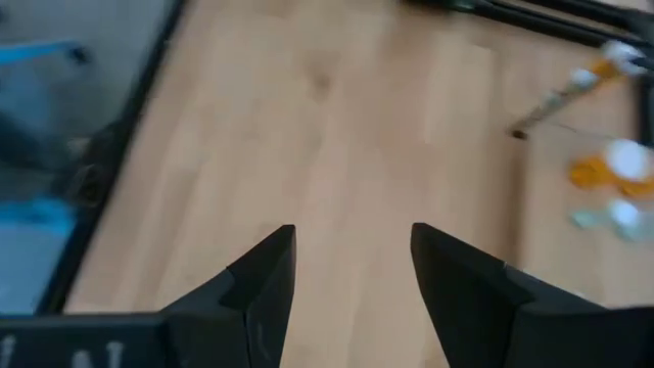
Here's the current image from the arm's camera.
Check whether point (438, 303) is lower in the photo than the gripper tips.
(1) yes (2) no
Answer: 1
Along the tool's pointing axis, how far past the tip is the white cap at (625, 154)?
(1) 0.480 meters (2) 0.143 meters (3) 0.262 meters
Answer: 3
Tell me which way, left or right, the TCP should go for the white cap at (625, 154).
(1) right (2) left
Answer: 1
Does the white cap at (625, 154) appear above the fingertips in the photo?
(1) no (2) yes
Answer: 2
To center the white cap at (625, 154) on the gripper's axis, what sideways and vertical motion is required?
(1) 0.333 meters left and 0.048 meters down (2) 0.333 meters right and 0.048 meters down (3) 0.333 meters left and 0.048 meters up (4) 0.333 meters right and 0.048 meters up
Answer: 2
